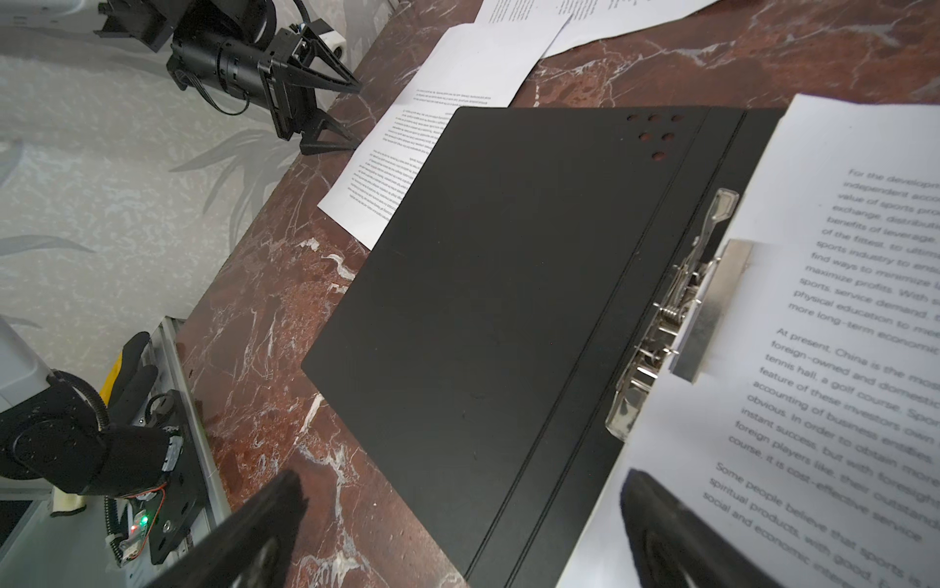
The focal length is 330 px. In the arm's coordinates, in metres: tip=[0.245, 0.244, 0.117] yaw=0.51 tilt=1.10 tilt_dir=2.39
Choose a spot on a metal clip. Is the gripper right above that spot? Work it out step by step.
Metal clip: at (638, 378)
Spot straight below the gripper: (558, 495)
Gap right in the picture ~ 0.051 m
Gap up in the picture ~ 0.048 m
Picture right, in the arm's axes = (cos(yaw), sin(yaw)) = (cos(0.51), sin(0.51)) = (0.873, 0.488)
Picture up, in the arm's axes = (-sin(yaw), cos(yaw)) = (-0.488, 0.873)
Move = gap right * picture right + gap up * picture up = 0.051 * (0.873, 0.488) + 0.048 * (-0.488, 0.873) = (0.021, 0.067) m
Target = tip + move = (0.245, 0.244) + (0.021, 0.067) = (0.266, 0.311) m
Length of the move = sqrt(0.021**2 + 0.067**2) = 0.070 m
Lined up (within 0.02 m)? 0.070 >= 0.02, so no
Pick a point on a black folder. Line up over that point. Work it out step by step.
Black folder: at (478, 341)
Spot straight below the gripper: (558, 495)
Gap right in the picture ~ -0.042 m
Gap up in the picture ~ 0.090 m
Picture right, in the arm's axes = (cos(yaw), sin(yaw)) = (cos(0.51), sin(0.51)) = (0.873, 0.488)
Picture up, in the arm's axes = (-sin(yaw), cos(yaw)) = (-0.488, 0.873)
Move = gap right * picture right + gap up * picture up = -0.042 * (0.873, 0.488) + 0.090 * (-0.488, 0.873) = (-0.081, 0.058) m
Target = tip + move = (0.245, 0.244) + (-0.081, 0.058) = (0.164, 0.302) m
Length of the move = sqrt((-0.081)**2 + 0.058**2) = 0.100 m
Already lined up (within 0.02 m)? 0.100 >= 0.02, so no
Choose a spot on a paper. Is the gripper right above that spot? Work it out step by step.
Paper: at (475, 70)
Spot straight below the gripper: (558, 495)
Gap right in the picture ~ -0.026 m
Gap up in the picture ~ 0.405 m
Picture right, in the arm's axes = (cos(yaw), sin(yaw)) = (cos(0.51), sin(0.51)) = (0.873, 0.488)
Picture up, in the arm's axes = (-sin(yaw), cos(yaw)) = (-0.488, 0.873)
Move = gap right * picture right + gap up * picture up = -0.026 * (0.873, 0.488) + 0.405 * (-0.488, 0.873) = (-0.220, 0.341) m
Target = tip + move = (0.245, 0.244) + (-0.220, 0.341) = (0.025, 0.585) m
Length of the move = sqrt((-0.220)**2 + 0.341**2) = 0.406 m
Lined up (within 0.02 m)? 0.406 >= 0.02, so no
